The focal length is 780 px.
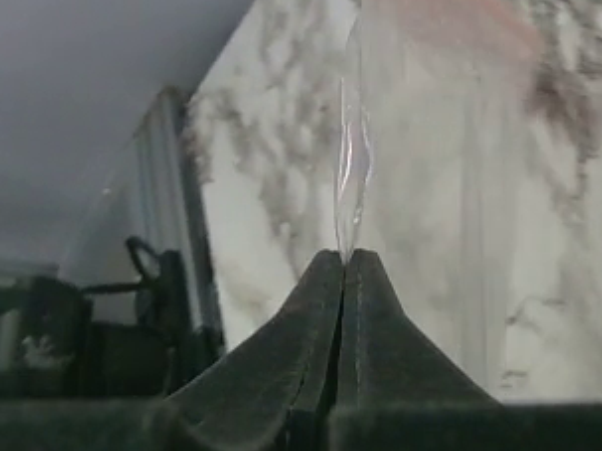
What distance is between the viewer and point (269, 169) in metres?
0.56

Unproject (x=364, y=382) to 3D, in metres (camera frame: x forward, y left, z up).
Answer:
(0.084, -0.007, -0.016)

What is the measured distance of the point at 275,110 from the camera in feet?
1.89

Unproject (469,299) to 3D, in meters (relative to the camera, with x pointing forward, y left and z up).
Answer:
(0.359, -0.079, -0.034)

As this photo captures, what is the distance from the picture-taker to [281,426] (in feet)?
0.22

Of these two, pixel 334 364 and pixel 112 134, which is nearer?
pixel 334 364

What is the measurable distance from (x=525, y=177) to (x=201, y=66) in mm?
474

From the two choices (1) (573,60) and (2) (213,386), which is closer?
(2) (213,386)

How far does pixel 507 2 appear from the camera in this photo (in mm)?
387

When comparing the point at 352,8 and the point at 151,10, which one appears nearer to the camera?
the point at 352,8

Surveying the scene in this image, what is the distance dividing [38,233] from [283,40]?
0.43m

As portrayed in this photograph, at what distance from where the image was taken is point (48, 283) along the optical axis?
0.55m

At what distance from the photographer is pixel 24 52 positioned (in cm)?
71.4

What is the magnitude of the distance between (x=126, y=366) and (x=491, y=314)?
303mm

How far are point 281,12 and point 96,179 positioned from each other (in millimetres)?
334

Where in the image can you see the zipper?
[438,6]

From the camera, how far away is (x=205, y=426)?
72mm

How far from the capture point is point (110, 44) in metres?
0.72
